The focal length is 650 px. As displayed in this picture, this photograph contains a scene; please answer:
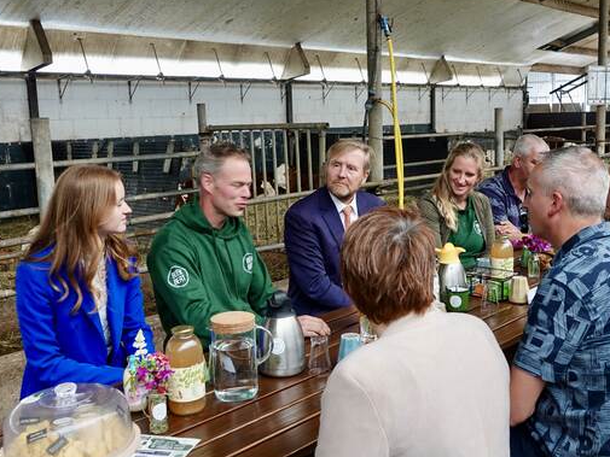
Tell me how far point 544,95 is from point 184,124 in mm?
14306

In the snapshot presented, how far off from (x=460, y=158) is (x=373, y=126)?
176cm

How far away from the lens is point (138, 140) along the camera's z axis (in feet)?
32.7

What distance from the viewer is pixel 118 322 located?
2.29 m

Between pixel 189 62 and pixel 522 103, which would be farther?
pixel 522 103

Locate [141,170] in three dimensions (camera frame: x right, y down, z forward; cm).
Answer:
(-215, -77, 869)

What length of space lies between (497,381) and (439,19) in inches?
455

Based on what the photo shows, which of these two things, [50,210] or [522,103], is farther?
[522,103]

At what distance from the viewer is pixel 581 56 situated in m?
18.3

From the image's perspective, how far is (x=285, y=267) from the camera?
5.57 meters

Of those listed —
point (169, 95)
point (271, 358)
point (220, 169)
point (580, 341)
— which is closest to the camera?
point (580, 341)

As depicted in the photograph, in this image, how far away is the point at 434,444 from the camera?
1.15 m

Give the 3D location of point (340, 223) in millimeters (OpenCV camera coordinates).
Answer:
(174, -24, 3214)

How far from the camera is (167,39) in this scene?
31.4ft

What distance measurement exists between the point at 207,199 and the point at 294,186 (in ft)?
19.6

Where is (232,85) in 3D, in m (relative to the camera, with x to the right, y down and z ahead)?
(-1.20, -2.38, 10.81)

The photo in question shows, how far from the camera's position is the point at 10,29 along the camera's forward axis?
8071 millimetres

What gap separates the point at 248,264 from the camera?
276 cm

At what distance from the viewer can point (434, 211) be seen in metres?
3.67

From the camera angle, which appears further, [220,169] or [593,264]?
[220,169]

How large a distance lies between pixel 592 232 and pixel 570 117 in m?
15.1

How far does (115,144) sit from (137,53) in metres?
1.36

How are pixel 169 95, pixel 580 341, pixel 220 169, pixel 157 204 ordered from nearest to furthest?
pixel 580 341 → pixel 220 169 → pixel 157 204 → pixel 169 95
